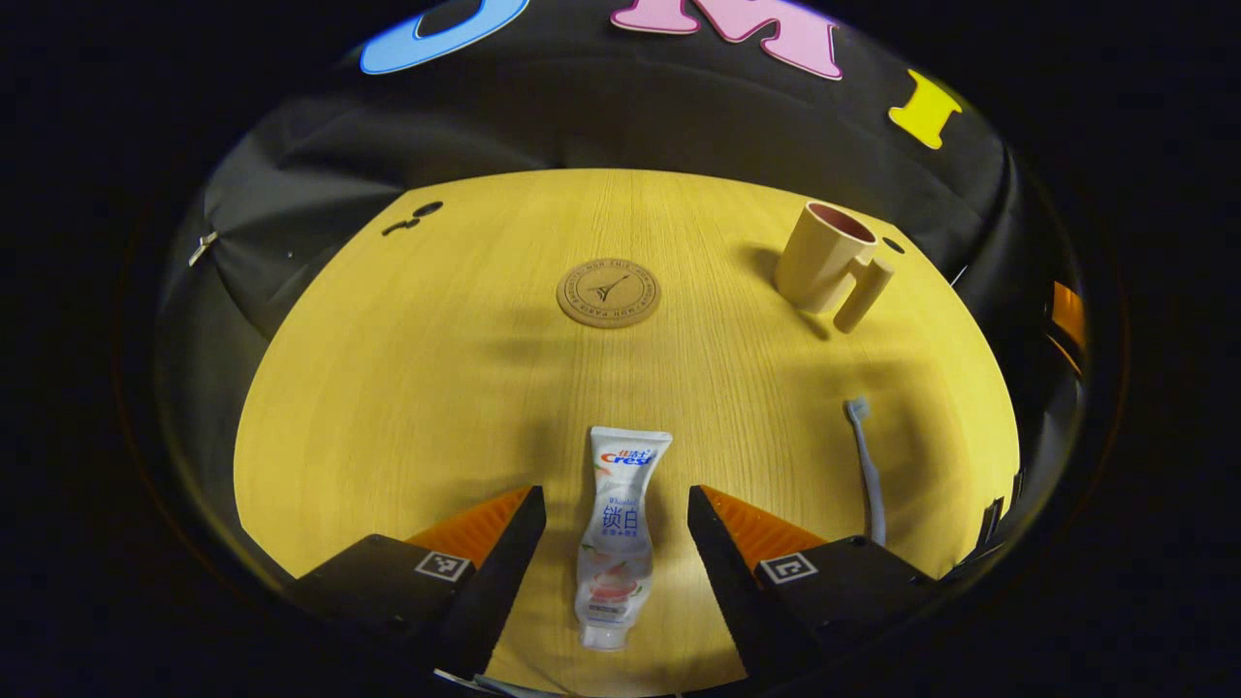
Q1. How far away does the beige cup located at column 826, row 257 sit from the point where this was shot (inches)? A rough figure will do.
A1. 8 inches or so.

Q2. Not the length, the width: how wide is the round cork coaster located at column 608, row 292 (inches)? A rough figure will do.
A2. Around 4 inches, I'd say.

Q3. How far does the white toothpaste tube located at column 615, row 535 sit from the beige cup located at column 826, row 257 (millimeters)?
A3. Just about 277 millimeters.

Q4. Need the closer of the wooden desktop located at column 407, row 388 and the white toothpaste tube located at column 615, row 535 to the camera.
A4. The white toothpaste tube is closest.

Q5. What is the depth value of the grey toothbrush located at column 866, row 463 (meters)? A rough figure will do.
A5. Maybe 0.16 meters.

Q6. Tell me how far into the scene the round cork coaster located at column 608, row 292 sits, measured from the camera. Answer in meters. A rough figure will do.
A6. Around 0.27 meters.

